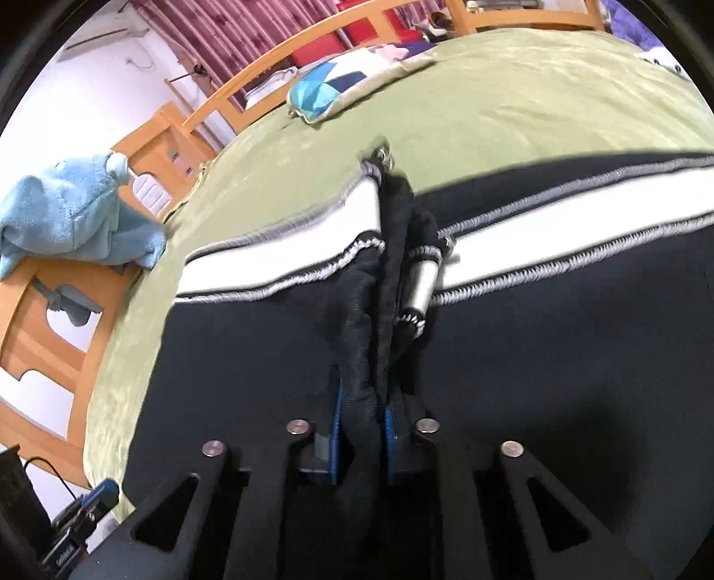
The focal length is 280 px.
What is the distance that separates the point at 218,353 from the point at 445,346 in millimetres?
134

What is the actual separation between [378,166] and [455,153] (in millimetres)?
128

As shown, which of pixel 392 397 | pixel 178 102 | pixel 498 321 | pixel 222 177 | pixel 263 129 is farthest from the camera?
pixel 178 102

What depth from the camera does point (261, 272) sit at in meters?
0.152

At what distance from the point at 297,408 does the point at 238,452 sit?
59 mm

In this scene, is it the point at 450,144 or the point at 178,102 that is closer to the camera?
the point at 450,144

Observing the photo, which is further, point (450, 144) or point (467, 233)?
point (450, 144)

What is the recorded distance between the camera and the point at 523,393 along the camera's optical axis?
0.096 metres

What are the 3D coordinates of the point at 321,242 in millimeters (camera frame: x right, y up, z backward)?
(-20, 30, -131)

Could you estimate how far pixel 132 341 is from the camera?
0.366m

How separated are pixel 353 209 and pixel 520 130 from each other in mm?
209

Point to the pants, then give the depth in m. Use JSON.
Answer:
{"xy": [557, 357], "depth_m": 0.095}

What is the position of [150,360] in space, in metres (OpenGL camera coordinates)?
(-0.284, -0.074, -0.284)

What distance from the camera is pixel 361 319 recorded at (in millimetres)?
105

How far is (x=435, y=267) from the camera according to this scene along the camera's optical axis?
13.1 cm

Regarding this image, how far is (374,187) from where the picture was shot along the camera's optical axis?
124 mm

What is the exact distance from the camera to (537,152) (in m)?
0.169

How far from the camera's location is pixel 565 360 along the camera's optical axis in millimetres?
93
